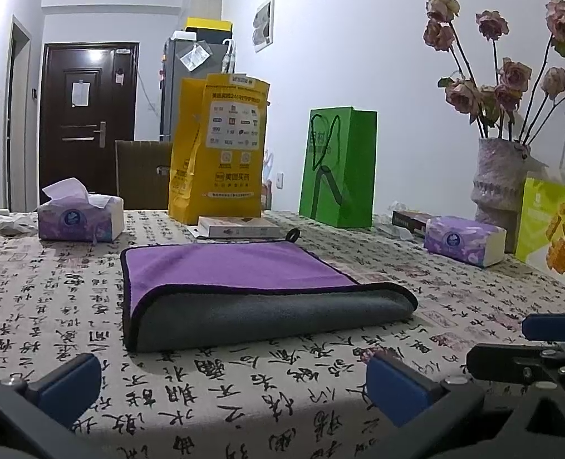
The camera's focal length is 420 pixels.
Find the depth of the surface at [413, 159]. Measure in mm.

1283 millimetres

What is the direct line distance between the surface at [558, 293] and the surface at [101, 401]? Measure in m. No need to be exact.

0.64 metres

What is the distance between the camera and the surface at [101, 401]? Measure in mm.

234 millimetres

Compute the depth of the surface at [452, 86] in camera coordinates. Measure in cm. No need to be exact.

71 centimetres

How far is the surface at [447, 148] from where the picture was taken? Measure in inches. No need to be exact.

45 inches

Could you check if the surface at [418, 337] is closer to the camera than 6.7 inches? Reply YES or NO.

NO

